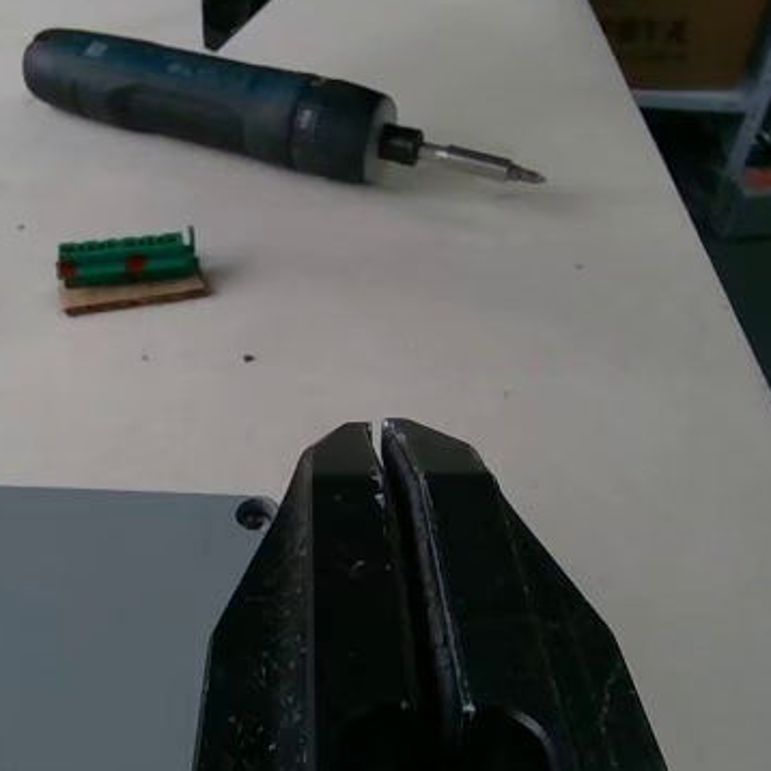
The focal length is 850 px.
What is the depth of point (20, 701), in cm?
13.8
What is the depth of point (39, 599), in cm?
15.1
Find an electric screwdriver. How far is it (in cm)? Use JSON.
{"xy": [304, 123], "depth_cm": 33.0}
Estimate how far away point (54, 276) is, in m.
0.304
